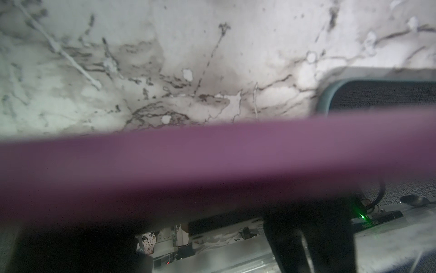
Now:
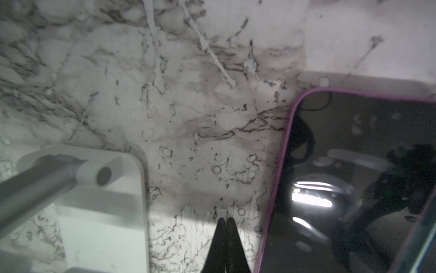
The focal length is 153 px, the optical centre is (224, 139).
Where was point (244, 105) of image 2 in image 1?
[117, 106]
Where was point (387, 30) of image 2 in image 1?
[231, 16]
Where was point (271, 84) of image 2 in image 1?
[137, 82]
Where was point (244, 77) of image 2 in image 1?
[108, 77]
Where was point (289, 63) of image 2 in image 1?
[148, 58]
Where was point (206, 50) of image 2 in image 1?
[59, 52]
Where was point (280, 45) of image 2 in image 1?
[134, 40]
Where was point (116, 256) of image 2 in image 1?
out of view
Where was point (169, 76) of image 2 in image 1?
[28, 84]
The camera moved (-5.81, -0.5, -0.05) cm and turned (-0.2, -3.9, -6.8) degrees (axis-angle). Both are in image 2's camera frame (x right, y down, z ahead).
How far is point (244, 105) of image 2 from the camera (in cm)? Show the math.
In image 1: (117, 106)
Lens distortion: small
Without the rotation = (117, 106) rotated by (0.2, 3.9, 6.8) degrees = (136, 96)
Shift in x = 136 - 244 = -108 px
Pixels from centre = 136 - 224 = -88 px
Depth = (focal length * move right - pixels from centre * move ahead) / shift = (153 * (-5.81) - (-88) * (-0.05)) / (-108) = (-888.93 - 4.4) / (-108) = -893.33 / (-108) = 8.3 cm
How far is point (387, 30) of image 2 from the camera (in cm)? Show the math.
In image 1: (231, 16)
Lens distortion: small, but non-square pixels can throw off triangulation
Depth by eye ≈ 6.7 cm
